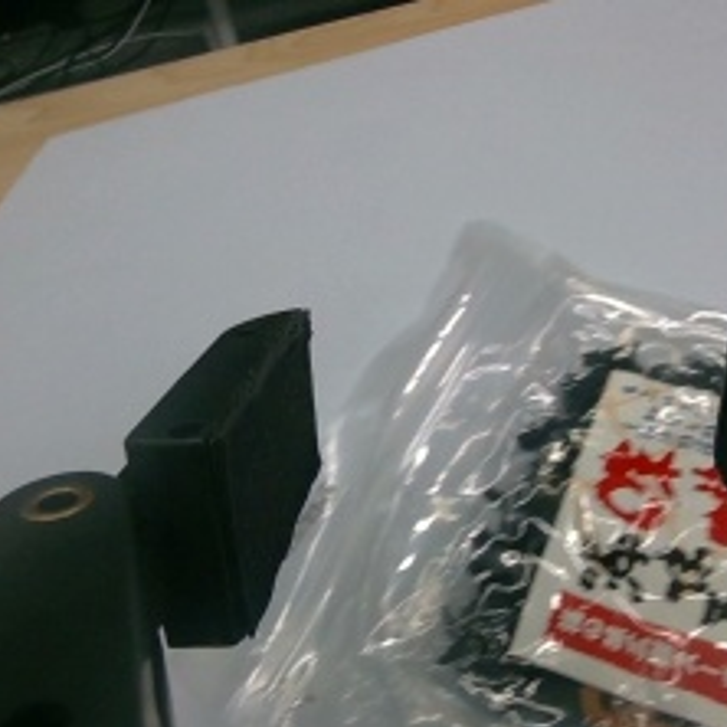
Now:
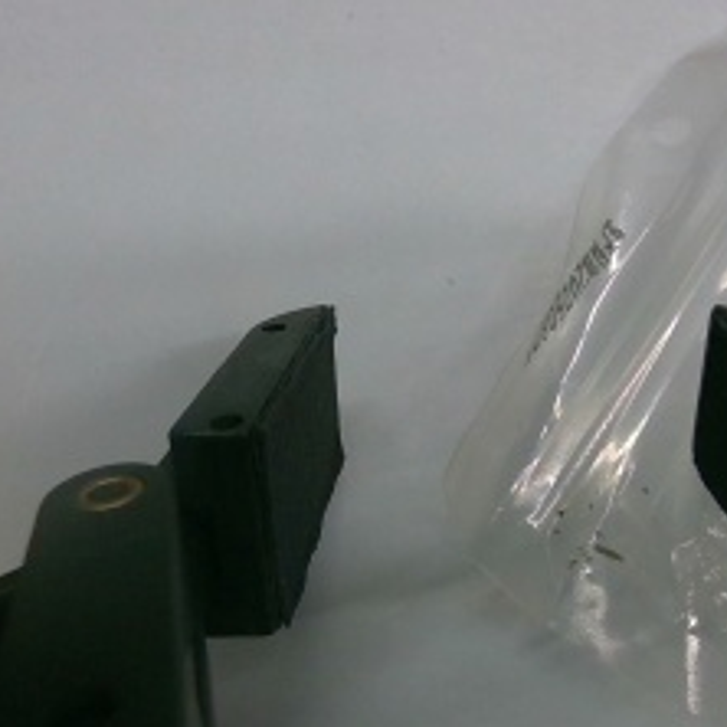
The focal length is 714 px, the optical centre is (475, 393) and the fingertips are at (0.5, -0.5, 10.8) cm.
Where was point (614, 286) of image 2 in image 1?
[325, 528]
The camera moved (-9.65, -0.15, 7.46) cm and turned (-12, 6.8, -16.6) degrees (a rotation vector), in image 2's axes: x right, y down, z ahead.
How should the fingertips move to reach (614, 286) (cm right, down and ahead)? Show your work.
Same point in image 1: (325, 528)
Lens distortion: small
Corrected for the turn = (325, 528) rotated by (12, -6.8, 16.6) degrees = (225, 319)
Disparity in x = 225 - 614 = -389 px
Pixels from centre = 225 - 475 = -250 px
Depth = (focal length * move right - pixels from centre * move ahead) / disparity = (714 * (-9.65) - (-250) * 7.46) / (-389) = (-6890.1 - (-1865)) / (-389) = -5025.1 / (-389) = 12.9 cm
Right of the camera = (x - centre x) * depth / focal length = (614 - 475) * 12.9 / 714 = 2.5 cm
Down from the camera = (y - centre y) * depth / focal length = (286 - 393) * 12.9 / 714 = -1.9 cm
From the fingertips = (right, down, depth) - fingertips = (2.5, -1.9, 12.9) - (0.5, -0.5, 10.8) = (2.0, -1.4, 2.1) cm
Between the fingers? no
